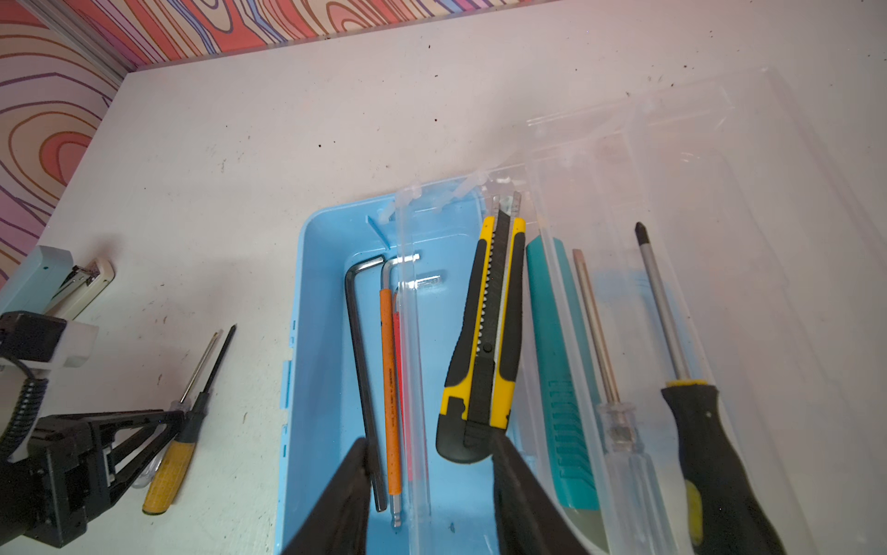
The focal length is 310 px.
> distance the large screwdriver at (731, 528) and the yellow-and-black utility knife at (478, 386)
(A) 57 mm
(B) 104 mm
B
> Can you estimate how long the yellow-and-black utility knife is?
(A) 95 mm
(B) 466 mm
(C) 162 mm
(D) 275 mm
C
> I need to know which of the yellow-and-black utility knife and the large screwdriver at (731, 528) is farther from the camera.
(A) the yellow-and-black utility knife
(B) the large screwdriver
A
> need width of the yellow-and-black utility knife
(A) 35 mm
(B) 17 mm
A
